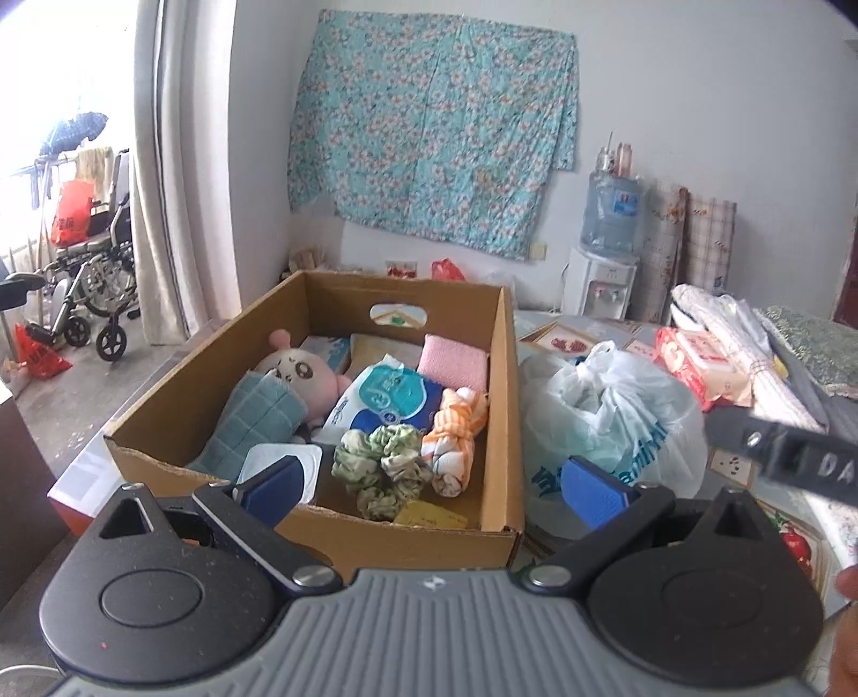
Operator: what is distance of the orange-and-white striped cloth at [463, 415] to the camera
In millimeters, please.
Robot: 401 mm
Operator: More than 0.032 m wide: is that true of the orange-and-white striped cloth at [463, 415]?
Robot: yes
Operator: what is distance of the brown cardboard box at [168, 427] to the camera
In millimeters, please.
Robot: 291 mm
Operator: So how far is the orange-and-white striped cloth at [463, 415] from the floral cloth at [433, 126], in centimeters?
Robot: 172.9 cm
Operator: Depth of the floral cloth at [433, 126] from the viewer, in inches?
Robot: 65.4 in
